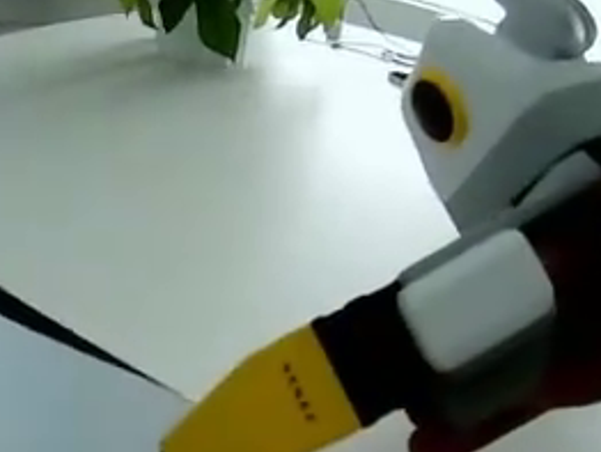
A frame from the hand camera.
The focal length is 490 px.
Assess if the surface at column 514, row 47 is at a larger distance from the camera than the surface at column 33, row 235. Write 1 for yes and 0 for no.
0
The surface at column 420, row 173 vs the surface at column 411, row 212: is the first one farther from the camera? Write 1 for yes and 0 for no.
1
Which object lies further away from the lens, the surface at column 354, row 200 or the surface at column 480, row 304?
surface at column 354, row 200
Please estimate how far the surface at column 485, row 377 lies from the surface at column 420, row 173. (Unit: centimetres) Just the number.
34.4
